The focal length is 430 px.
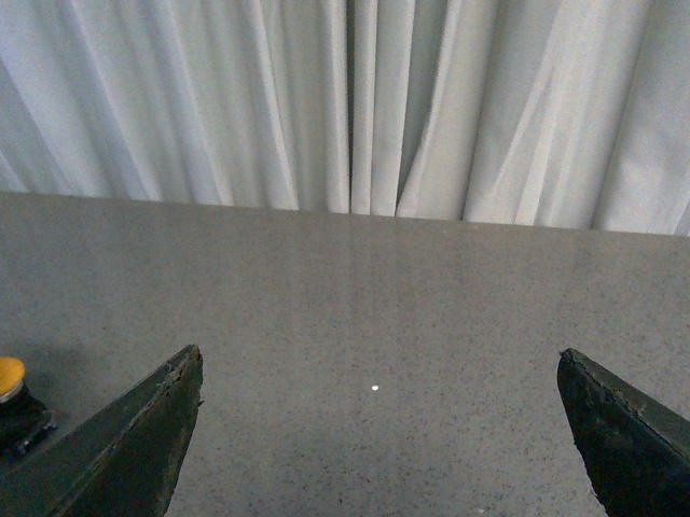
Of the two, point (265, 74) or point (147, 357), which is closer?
point (147, 357)

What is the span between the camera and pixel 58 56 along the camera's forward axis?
67.0 centimetres

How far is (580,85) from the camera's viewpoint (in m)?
0.524

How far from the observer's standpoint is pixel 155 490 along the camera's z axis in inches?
3.14

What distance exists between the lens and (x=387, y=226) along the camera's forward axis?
25.80 inches

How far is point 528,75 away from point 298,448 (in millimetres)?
476

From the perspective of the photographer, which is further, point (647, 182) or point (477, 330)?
point (647, 182)

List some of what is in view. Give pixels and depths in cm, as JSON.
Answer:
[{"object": "white curtain", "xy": [356, 97], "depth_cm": 57.8}, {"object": "button", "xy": [10, 376], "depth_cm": 32.9}]

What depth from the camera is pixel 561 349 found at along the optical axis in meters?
0.421

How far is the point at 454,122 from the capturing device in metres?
0.588

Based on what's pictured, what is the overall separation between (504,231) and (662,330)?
24.2 centimetres

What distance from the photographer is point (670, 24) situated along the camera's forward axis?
1.536 ft

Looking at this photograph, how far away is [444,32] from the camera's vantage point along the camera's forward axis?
504 mm

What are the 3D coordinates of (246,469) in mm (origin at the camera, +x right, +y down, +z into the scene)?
(-76, 157, 326)

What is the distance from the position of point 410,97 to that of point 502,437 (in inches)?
16.86

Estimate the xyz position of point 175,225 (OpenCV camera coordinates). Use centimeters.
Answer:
(-27.3, -6.1, 68.6)

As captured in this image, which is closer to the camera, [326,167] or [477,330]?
[477,330]

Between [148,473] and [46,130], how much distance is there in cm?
83.3
